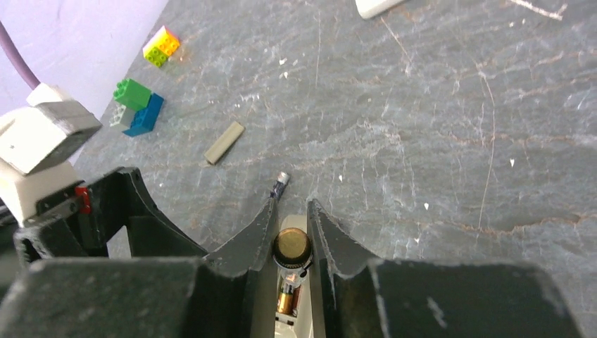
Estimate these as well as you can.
estimated depth of point 291,264 (mm)	102
camera range gap point 51,72 over point 177,221 (mm)	281
larger camera distance point 110,137 or point 177,229	point 110,137
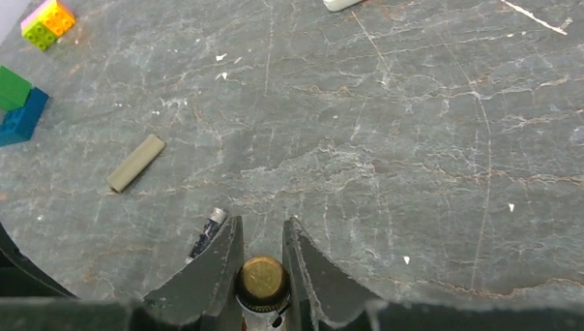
estimated depth of point 368,137 (mm)	268
larger camera distance point 514,215 or point 404,54	point 404,54
